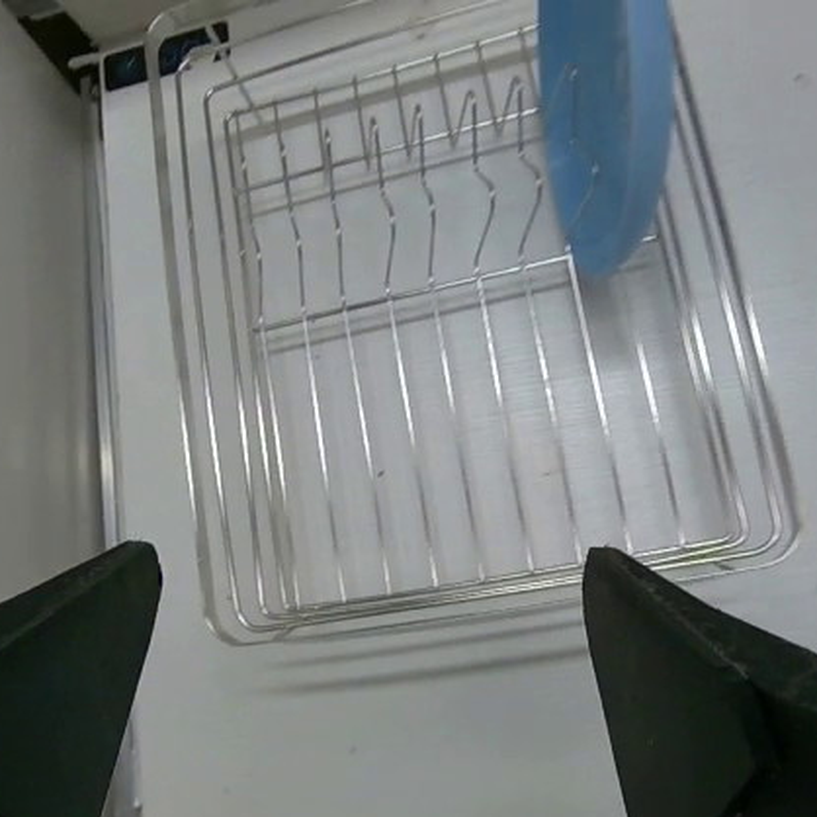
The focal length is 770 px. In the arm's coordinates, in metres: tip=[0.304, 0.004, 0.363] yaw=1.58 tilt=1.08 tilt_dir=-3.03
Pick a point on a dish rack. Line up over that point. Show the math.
Dish rack: at (468, 450)
Where the gripper would land: (497, 604)
Error right in the picture ≈ -0.017 m
Error up in the picture ≈ 0.101 m
Picture right, in the arm's axes = (cos(yaw), sin(yaw)) = (cos(1.58), sin(1.58)) = (-0.009, 1.000)
Picture up, in the arm's axes = (-sin(yaw), cos(yaw)) = (-1.000, -0.009)
Move = error right · picture right + error up · picture up = -0.017 · (-0.009, 1.000) + 0.101 · (-1.000, -0.009) = (-0.101, -0.018) m
New position = tip + move = (0.304, 0.004) + (-0.101, -0.018) = (0.203, -0.014) m
Distance to move = √((-0.101)² + (-0.018)²) = 0.103 m
Lined up before moving (within 0.02 m)? 0.103 ≥ 0.02, so no
